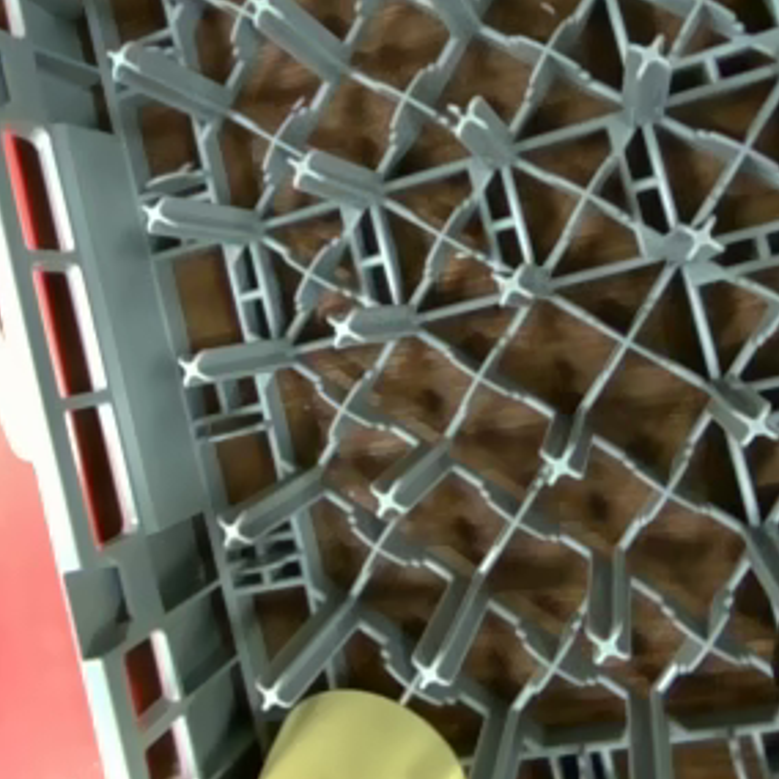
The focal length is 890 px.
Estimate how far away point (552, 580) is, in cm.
33.8
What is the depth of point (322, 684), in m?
0.36
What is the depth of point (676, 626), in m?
0.32
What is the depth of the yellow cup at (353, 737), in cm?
32.5
